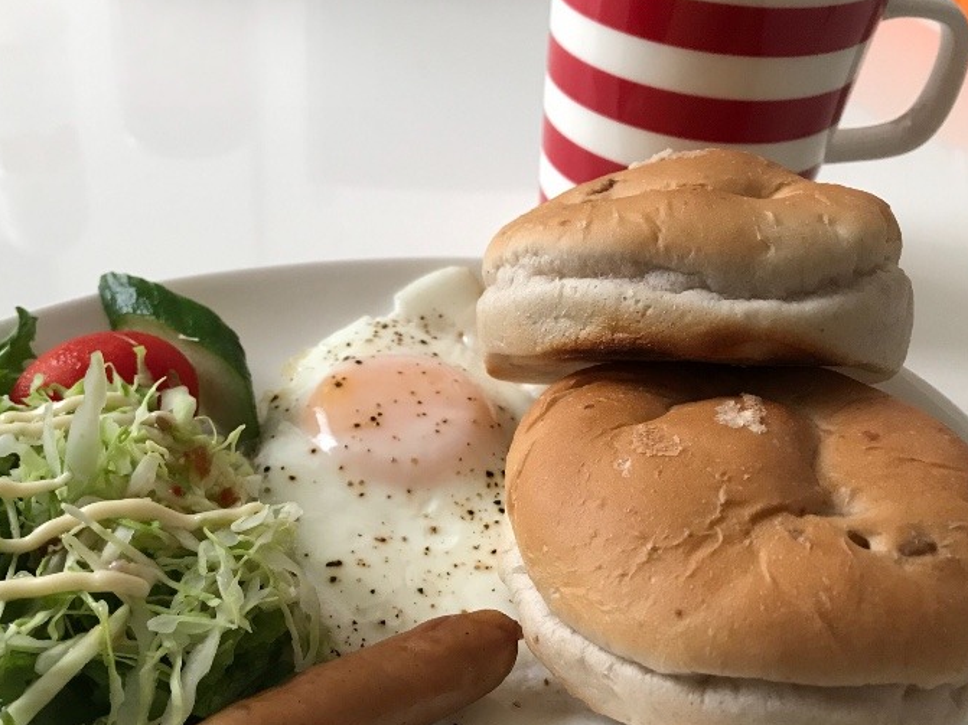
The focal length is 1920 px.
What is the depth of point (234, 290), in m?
0.46
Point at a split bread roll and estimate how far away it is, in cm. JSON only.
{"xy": [756, 562], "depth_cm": 33.6}
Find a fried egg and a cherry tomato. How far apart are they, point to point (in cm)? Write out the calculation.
Fried egg: at (434, 526), depth ≈ 41.6 cm
Cherry tomato: at (116, 359), depth ≈ 41.5 cm
Offset in the image plane ≈ 7.8 cm
Depth offset = 41.6 − 41.5 = 0.1 cm
Distance = √(offset in the image plane² + depth offset²) = √(7.8² + 0.1²) = 7.8 cm
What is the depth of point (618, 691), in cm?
34.3
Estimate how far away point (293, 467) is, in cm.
42.7
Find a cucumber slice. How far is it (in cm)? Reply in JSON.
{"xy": [194, 345], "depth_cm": 43.2}
